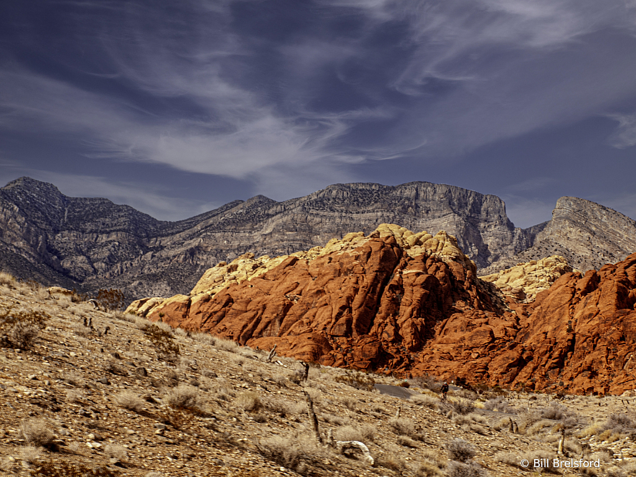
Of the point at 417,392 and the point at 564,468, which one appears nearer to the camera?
the point at 564,468

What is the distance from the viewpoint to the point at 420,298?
55.2 m

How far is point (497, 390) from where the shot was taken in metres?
37.6

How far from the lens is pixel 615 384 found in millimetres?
35156

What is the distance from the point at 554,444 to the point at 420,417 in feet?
22.0

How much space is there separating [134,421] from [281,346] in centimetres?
4107

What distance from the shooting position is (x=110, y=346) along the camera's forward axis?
44.4ft

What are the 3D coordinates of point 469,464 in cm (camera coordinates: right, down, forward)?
(504, 753, 1332)

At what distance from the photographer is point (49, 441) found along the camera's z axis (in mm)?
6633

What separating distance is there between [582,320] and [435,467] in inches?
1601

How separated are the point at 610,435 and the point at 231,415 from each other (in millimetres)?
19002

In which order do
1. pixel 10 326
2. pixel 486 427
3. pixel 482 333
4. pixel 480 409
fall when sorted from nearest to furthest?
pixel 10 326, pixel 486 427, pixel 480 409, pixel 482 333

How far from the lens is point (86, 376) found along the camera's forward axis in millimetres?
10320

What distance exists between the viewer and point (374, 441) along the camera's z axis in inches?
520

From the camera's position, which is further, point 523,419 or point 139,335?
point 523,419

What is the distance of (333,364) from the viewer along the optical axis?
148 feet

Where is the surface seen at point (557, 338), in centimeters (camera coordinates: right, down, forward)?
(2608, 1093, 4350)

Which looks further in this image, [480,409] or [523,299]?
[523,299]

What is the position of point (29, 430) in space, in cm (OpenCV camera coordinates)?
(-473, 315, 654)

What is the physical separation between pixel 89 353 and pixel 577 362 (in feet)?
145

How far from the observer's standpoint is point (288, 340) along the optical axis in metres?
49.8

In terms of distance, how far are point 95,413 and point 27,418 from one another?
4.63 feet

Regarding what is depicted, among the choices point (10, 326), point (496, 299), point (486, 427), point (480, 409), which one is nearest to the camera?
point (10, 326)
